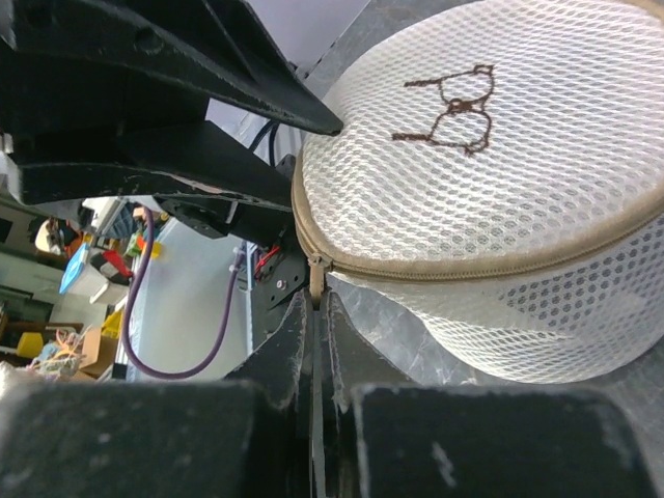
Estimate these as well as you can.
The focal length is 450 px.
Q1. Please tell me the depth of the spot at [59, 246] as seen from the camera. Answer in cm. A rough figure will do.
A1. 367 centimeters

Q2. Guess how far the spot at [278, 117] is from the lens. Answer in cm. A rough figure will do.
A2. 18 centimeters

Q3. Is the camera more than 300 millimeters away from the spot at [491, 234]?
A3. nope

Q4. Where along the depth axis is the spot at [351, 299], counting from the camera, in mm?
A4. 392 millimeters

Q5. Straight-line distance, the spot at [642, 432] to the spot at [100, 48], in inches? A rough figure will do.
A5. 11 inches

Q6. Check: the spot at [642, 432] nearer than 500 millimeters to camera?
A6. yep

